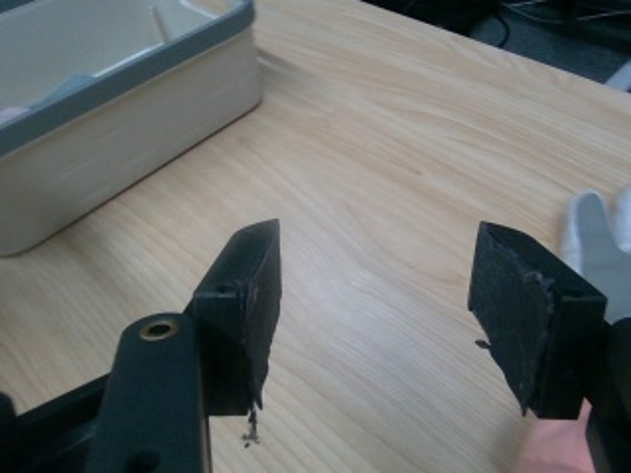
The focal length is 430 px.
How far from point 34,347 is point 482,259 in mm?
263

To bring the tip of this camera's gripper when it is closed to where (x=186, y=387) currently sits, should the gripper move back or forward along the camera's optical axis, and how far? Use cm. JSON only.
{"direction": "back", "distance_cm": 5.4}

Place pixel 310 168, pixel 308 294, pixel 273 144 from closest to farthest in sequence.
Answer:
pixel 308 294
pixel 310 168
pixel 273 144

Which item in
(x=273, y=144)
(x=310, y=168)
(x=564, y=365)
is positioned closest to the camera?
(x=564, y=365)

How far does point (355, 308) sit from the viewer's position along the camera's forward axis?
25.0 cm

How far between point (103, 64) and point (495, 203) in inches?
15.65

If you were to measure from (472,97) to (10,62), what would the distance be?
404mm

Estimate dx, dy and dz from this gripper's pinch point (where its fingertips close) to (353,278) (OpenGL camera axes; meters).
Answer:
(0.010, -0.018, -0.150)

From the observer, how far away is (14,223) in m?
0.28

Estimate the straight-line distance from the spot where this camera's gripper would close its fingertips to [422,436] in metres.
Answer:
0.13

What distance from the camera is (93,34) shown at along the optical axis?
1.371ft

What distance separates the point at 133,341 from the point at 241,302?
1.8 cm

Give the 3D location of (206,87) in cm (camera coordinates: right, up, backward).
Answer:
(-8.2, 11.3, -32.7)

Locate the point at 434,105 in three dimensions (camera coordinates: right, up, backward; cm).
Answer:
(10.2, 11.2, -36.1)

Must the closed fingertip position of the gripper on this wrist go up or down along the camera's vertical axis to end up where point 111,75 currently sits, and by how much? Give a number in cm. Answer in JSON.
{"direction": "up", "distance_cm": 10.7}

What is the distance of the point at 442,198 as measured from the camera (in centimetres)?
29.6

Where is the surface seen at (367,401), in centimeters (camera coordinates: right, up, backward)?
(2.7, -8.4, -21.7)

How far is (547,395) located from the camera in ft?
0.25

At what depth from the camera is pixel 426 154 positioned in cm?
32.4

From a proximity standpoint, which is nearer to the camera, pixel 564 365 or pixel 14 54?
pixel 564 365

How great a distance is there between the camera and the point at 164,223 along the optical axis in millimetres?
307

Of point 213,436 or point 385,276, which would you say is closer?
point 213,436

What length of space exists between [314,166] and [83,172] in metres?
0.16

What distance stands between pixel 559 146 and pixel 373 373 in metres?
0.23

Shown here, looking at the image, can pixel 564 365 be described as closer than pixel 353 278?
Yes

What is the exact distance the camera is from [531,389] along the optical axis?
0.08 meters

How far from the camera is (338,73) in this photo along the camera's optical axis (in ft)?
1.32
